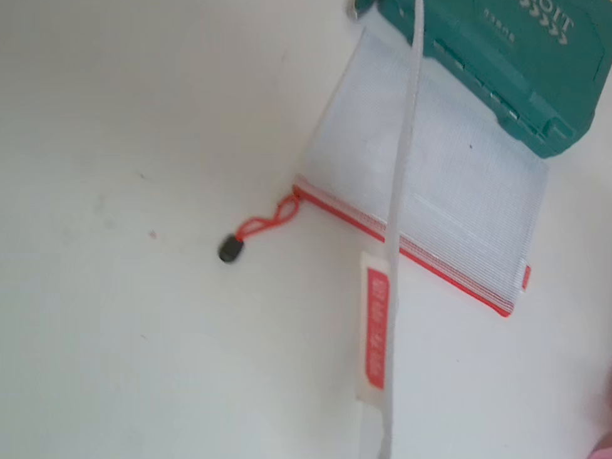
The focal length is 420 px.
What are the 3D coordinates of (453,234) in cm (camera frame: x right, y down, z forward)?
(14.2, 0.5, 38.4)

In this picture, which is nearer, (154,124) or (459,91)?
(154,124)

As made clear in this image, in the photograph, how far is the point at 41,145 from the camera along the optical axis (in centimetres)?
32.9

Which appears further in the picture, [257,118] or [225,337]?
[257,118]

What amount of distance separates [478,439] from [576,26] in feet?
1.321

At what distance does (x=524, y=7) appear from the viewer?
0.398 metres

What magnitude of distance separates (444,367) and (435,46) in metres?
0.282

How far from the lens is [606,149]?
1.506ft

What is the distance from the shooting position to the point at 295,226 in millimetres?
355

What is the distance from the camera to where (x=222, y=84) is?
36.9 cm

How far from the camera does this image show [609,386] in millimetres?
390

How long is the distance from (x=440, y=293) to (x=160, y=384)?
0.237 m

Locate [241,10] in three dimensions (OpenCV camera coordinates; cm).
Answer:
(-5.0, -17.2, 38.8)

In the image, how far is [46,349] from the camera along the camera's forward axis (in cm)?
30.1

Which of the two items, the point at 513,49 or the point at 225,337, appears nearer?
the point at 225,337

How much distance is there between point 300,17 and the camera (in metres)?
0.399

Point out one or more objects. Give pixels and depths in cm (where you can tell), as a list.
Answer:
- bag (401, 204)
- green tool case (495, 23): 38.3 cm

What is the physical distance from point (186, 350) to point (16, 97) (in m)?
0.199
